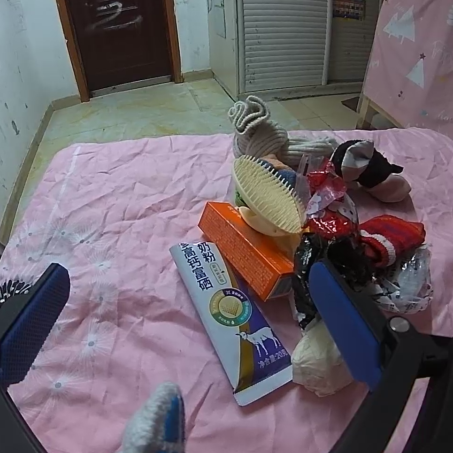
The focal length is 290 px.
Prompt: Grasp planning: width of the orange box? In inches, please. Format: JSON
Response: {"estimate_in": 1.2}

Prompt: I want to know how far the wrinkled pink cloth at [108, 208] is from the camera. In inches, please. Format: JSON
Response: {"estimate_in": 10.6}

